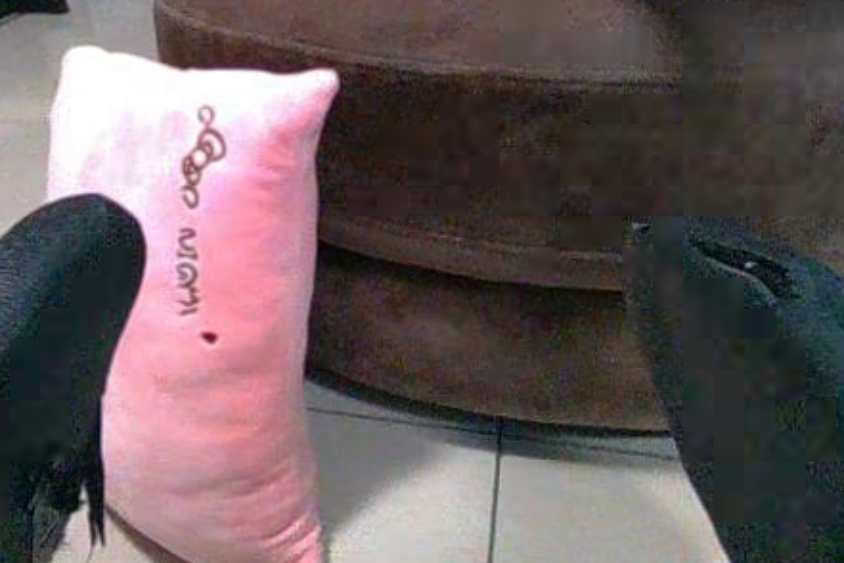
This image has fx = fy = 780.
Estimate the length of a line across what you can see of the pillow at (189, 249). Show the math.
Real span ≈ 34.3 cm
Edges: (181, 556), (194, 72)
Span in the image = √((194 − 181)² + (556 − 72)²) = 484 px
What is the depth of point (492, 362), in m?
0.60
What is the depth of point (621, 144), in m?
0.46
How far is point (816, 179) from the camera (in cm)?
45.5
